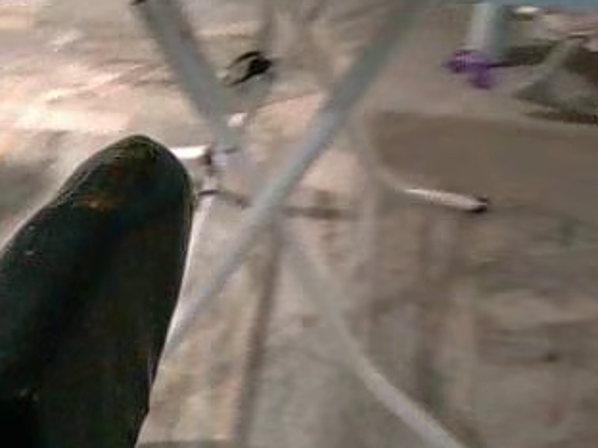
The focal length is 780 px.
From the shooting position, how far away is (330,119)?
0.66m

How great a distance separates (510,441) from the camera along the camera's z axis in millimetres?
965

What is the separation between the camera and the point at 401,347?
1056 millimetres

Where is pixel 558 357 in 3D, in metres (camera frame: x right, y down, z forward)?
(0.357, 0.183, 1.066)

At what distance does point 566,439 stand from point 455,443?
0.601ft

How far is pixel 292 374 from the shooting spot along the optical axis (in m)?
1.01

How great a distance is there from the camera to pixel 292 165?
686mm

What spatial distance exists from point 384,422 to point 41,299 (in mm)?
943

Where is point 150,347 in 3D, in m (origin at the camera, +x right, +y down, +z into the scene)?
(-0.016, 0.013, 0.088)

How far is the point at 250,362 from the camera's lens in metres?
1.02

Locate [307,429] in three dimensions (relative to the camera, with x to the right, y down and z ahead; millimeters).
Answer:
(12, 244, 957)

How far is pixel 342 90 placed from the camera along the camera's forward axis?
64.4 cm

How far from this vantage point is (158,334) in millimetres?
92

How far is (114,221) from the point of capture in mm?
79
